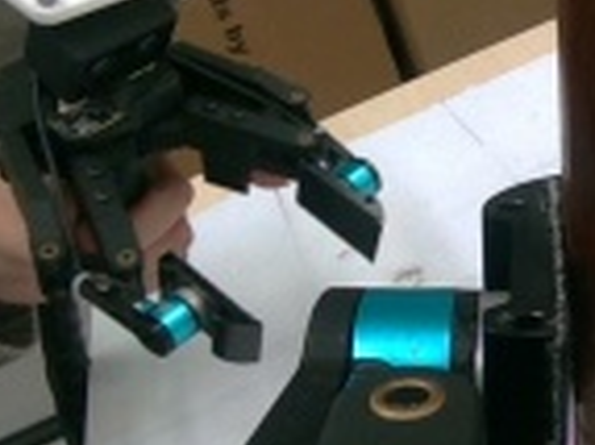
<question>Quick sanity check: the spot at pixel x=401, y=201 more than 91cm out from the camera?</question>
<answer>no</answer>
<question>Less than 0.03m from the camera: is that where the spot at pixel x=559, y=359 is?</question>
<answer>no</answer>
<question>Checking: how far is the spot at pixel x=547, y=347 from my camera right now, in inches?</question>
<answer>3.0in</answer>
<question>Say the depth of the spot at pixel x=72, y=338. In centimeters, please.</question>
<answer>48.6cm</answer>
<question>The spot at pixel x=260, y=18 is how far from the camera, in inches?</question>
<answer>78.6in</answer>
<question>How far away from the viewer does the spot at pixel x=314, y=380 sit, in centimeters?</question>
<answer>8.3cm</answer>
